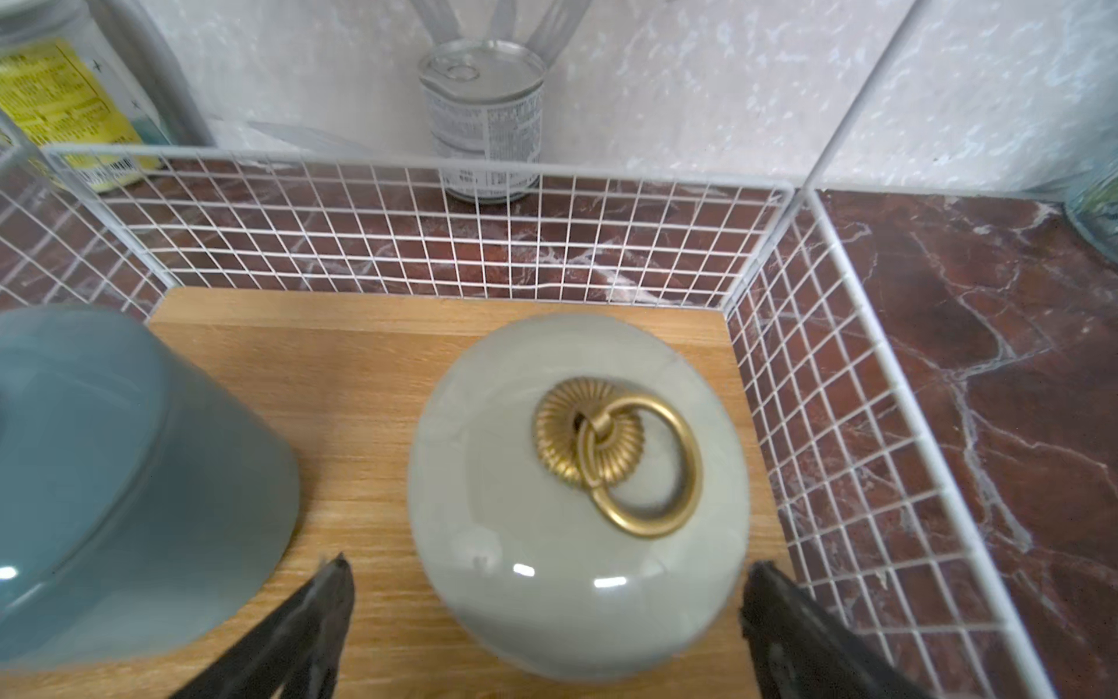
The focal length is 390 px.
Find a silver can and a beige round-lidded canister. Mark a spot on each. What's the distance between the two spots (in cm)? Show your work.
Silver can: pixel (481, 115), depth ≈ 22.0 cm
Beige round-lidded canister: pixel (575, 502), depth ≈ 7.2 cm
Difference in the image plane ≈ 15.5 cm
Depth difference = 22.0 − 7.2 = 14.8 cm
Straight-line distance = √(difference in the image plane² + depth difference²) = √(15.5² + 14.8²) = 21.4 cm
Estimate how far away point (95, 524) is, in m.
0.078
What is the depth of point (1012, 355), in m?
0.220
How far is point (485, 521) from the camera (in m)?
0.073
